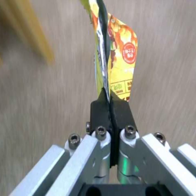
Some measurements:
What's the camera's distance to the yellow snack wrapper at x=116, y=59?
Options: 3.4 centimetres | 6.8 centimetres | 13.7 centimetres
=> 13.7 centimetres
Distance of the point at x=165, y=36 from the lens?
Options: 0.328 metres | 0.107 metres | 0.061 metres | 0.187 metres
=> 0.328 metres
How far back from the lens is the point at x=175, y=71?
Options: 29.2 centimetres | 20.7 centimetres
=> 29.2 centimetres
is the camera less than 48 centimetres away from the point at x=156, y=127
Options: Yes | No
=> Yes
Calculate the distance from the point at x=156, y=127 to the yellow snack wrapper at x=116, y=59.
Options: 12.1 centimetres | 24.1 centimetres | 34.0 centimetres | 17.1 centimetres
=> 17.1 centimetres
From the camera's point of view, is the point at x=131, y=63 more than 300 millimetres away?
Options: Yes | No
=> No
